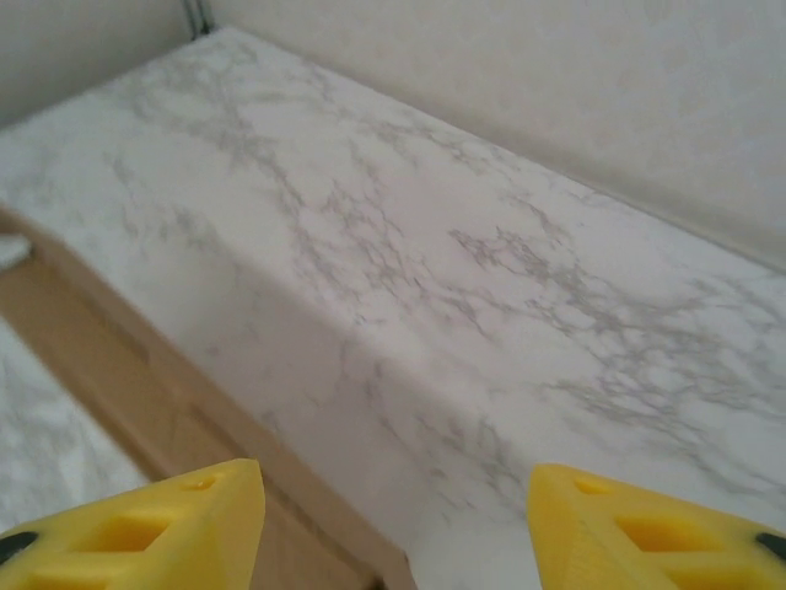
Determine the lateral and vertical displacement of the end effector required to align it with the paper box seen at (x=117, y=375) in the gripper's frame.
left 14.1 cm and down 6.4 cm
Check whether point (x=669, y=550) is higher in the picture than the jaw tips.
no
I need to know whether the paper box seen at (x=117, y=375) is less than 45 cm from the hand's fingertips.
yes
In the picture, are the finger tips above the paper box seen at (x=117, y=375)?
no
